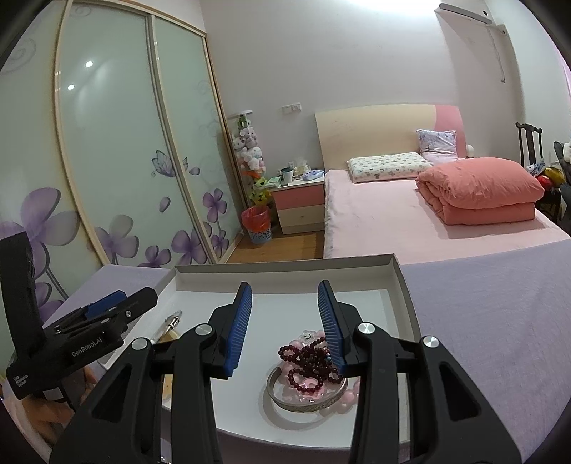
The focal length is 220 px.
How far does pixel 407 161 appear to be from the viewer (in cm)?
147.7

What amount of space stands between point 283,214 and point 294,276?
1.696 metres

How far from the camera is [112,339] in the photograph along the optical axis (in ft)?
0.321

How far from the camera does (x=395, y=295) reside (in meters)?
0.215

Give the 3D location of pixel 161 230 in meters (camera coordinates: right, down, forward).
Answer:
(-0.757, -0.011, 1.192)

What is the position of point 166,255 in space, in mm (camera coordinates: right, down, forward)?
(-734, 144, 1217)

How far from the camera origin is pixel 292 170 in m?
1.909

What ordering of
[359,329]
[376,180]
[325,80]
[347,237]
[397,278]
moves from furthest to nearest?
[325,80] → [376,180] → [347,237] → [397,278] → [359,329]

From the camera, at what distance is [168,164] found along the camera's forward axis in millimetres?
1280

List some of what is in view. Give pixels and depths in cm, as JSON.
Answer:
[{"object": "dark red beads", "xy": [309, 364], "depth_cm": 16.0}]

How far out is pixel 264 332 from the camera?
0.222 meters

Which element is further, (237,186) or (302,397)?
(237,186)

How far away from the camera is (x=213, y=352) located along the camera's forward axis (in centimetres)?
6.8

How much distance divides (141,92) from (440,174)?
70.49 inches

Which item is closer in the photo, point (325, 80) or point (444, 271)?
point (444, 271)

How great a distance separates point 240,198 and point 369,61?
1917mm

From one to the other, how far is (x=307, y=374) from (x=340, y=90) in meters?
2.111

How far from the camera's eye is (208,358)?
0.211ft
